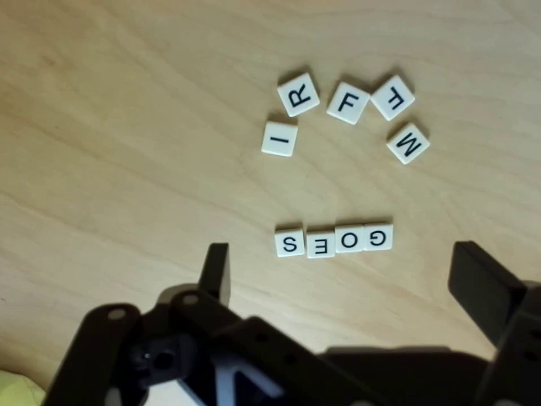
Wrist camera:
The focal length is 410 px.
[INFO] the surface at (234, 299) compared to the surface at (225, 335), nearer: surface at (225, 335)
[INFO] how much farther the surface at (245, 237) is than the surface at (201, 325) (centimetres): 17.1
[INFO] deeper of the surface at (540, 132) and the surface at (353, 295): surface at (353, 295)
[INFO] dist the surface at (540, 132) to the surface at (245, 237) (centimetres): 18.8
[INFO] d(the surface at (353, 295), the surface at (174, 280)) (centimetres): 12.7
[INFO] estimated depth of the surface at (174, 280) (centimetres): 28.7
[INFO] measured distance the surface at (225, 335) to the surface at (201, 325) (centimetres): 1.4
